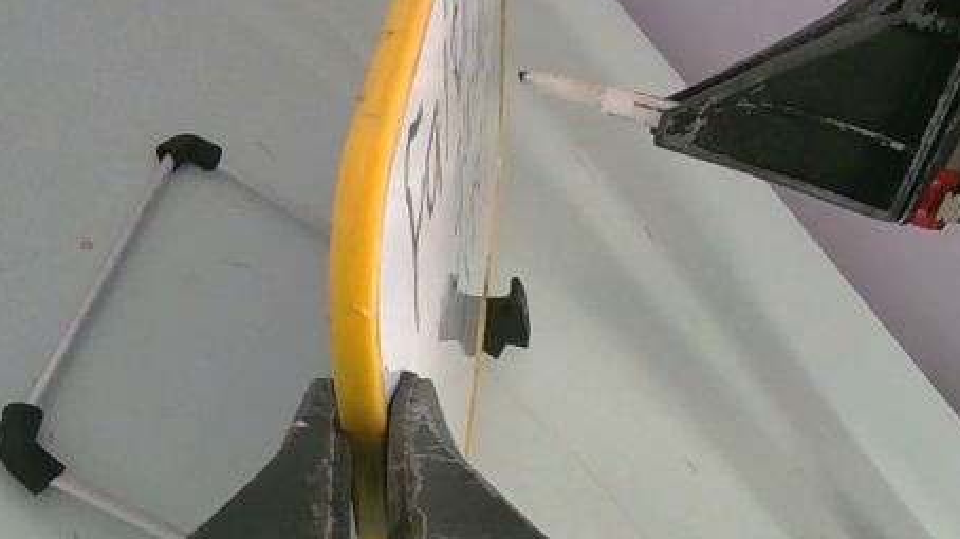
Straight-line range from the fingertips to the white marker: 21.2 centimetres.
